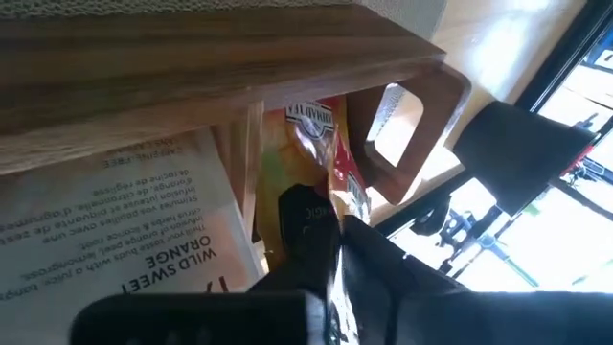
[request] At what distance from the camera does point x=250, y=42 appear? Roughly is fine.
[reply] about 91 mm
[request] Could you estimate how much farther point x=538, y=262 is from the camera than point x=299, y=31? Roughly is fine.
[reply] about 2128 mm
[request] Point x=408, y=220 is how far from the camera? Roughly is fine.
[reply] about 410 mm
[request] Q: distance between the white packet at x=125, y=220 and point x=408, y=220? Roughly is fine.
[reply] about 377 mm
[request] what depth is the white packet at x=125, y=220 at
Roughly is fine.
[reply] about 81 mm
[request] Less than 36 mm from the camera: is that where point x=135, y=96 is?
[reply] nope
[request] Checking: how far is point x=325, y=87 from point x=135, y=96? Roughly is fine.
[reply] about 49 mm
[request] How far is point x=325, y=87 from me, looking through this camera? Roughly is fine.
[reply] about 90 mm
